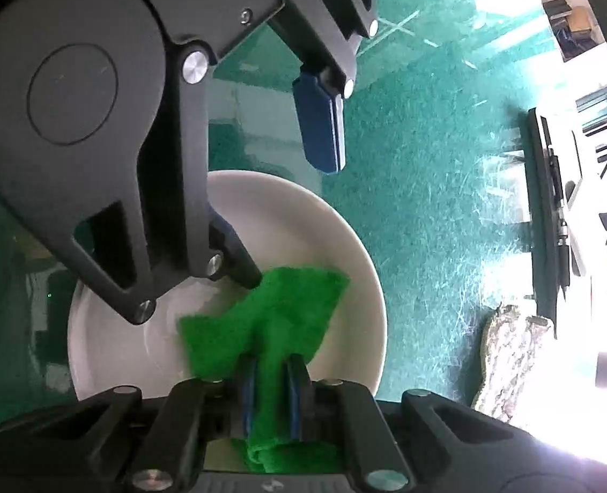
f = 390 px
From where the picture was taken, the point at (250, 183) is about 5.2 inches away.
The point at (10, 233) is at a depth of 5.1 inches.
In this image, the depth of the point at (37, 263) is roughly 5.3 inches.
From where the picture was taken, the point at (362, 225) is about 8.3 inches away.
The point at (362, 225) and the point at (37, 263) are 6.2 inches apart.
